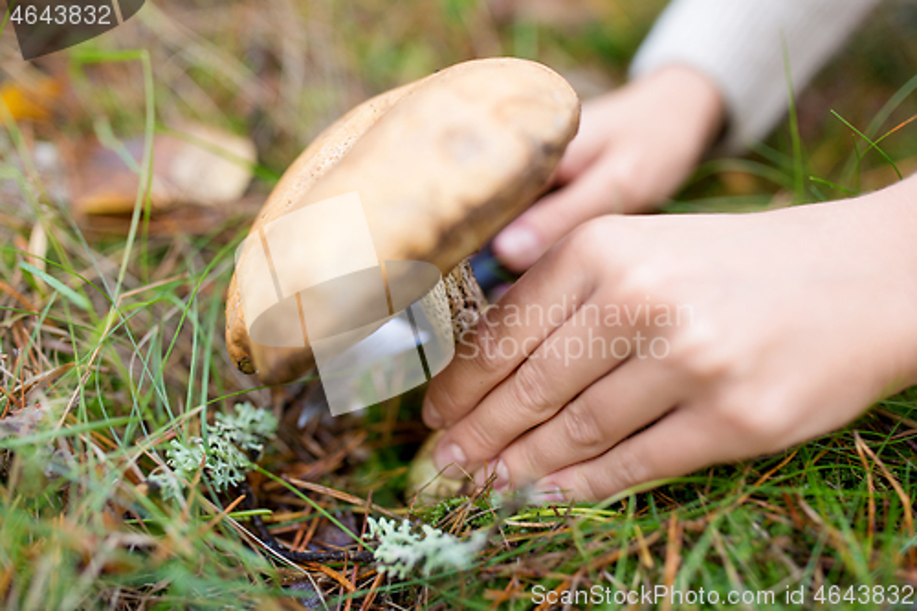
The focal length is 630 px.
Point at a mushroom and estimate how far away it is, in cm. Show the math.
Position in the image: (409, 191)
Endpoints: (226, 331), (560, 77)
Span in pixels = √((560 - 226)² + (331 - 77)²) = 420 px
Actual span ≈ 11.5 cm
Depth = focal length · actual span / span in pixels = 630 · 11.5 / 420 = 17.2 cm
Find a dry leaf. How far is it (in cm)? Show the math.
Position in the image: (171, 171)
Endpoints: (74, 186), (254, 158)
Span in pixels = √((254 - 74)² + (186 - 158)²) = 182 px
Actual span ≈ 10.0 cm
Depth = focal length · actual span / span in pixels = 630 · 10.0 / 182 = 34.6 cm
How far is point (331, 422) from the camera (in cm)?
30.0
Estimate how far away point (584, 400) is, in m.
0.218
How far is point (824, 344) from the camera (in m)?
0.188
